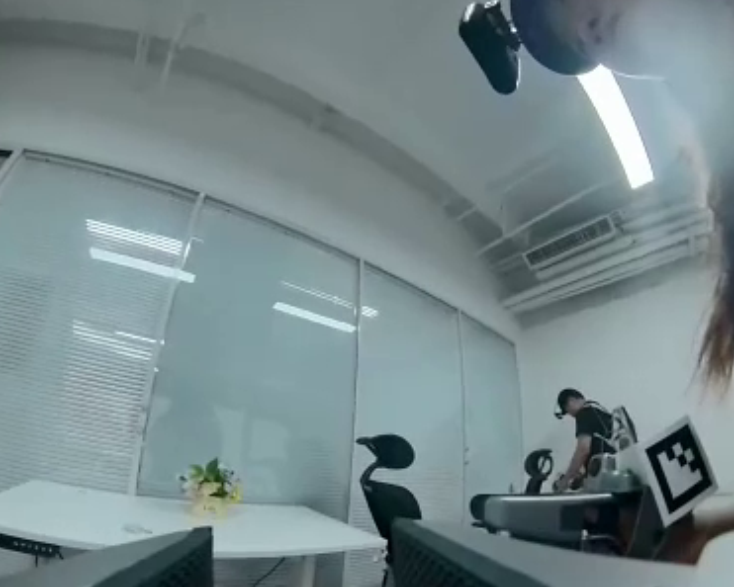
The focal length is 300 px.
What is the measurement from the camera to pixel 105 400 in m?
0.821

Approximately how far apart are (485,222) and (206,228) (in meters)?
2.754

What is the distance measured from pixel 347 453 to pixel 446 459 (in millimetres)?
863

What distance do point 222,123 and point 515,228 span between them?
2744 mm

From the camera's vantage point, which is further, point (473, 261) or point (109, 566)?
point (473, 261)

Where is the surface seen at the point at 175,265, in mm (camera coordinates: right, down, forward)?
(-887, -172, 1250)

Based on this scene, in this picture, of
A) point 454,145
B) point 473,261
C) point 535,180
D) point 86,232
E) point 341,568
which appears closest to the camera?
point 86,232

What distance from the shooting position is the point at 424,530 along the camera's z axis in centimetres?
7.8

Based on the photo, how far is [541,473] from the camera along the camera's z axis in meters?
1.452

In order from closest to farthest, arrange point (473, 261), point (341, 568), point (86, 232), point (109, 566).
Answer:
point (109, 566) → point (86, 232) → point (341, 568) → point (473, 261)

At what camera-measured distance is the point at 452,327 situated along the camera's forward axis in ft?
8.136

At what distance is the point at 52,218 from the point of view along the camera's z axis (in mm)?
941

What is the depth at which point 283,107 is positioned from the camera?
224.3cm

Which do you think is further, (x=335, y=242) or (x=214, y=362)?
(x=335, y=242)

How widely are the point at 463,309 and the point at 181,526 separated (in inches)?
100.60

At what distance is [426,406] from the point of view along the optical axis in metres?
1.928

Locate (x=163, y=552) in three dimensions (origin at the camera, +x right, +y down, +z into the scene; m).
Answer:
(-0.053, 0.069, 0.048)

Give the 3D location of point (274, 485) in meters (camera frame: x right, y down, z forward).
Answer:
(-0.394, 0.852, 1.100)

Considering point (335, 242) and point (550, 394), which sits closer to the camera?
point (335, 242)

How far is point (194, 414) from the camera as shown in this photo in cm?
102.7

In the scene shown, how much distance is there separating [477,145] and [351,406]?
2.285 metres

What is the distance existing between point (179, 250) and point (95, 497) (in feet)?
3.772

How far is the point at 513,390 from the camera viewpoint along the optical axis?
285.4 cm
